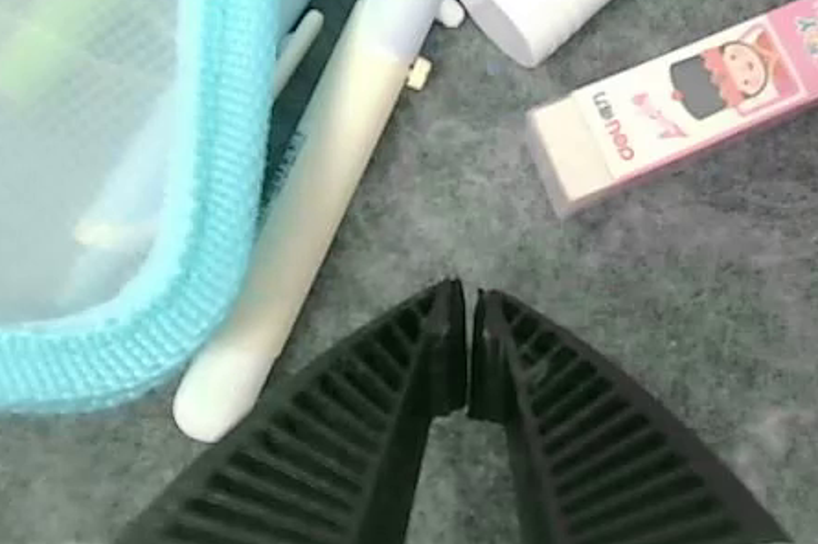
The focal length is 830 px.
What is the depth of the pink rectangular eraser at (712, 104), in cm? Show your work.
True span: about 1.6 cm
Endpoints: (686, 46), (728, 138)
Span in pixels = sqrt((728 - 686)^2 + (138 - 46)^2) = 101 px
Distance = focal length * true span / span in pixels = 830 * 1.6 / 101 = 13.1 cm
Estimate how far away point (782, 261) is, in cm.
14.1
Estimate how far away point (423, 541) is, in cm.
13.0
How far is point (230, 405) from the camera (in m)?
0.126
